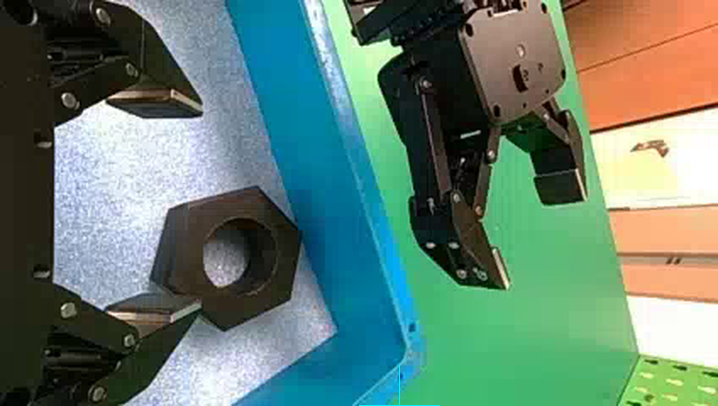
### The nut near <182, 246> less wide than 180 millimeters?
Yes

